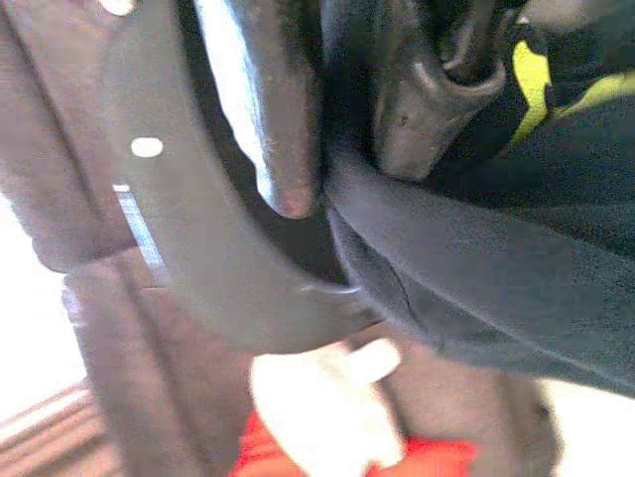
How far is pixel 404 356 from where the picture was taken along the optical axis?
0.672m

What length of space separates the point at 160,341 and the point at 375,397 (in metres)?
0.581

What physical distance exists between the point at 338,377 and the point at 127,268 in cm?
60.2

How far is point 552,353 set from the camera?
0.236 ft

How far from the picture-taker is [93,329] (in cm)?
94.3

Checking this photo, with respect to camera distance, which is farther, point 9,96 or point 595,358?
point 9,96

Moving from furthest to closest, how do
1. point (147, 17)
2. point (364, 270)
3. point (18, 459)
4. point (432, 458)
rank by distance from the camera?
1. point (18, 459)
2. point (432, 458)
3. point (147, 17)
4. point (364, 270)

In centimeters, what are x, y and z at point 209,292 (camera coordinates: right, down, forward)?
(-11.6, 5.4, 41.7)

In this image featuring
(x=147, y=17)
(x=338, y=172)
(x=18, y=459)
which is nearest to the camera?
(x=338, y=172)

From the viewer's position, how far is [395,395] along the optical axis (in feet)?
2.287

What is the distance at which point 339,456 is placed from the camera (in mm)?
635

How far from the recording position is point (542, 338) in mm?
71

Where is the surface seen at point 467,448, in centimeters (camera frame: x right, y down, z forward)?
(26.2, 36.5, 69.0)

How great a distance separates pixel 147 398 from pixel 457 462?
73.1 cm

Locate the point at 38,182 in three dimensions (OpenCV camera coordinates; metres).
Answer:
(-0.651, -0.137, 0.903)

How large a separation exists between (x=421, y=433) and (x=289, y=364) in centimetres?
27.0

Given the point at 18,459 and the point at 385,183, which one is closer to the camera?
the point at 385,183

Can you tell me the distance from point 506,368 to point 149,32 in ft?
1.463

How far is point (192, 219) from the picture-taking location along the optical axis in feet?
1.346

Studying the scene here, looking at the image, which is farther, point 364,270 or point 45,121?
point 45,121

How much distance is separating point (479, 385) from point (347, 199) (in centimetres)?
74.8

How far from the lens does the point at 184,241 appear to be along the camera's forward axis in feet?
1.357

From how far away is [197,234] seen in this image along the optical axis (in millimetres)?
411
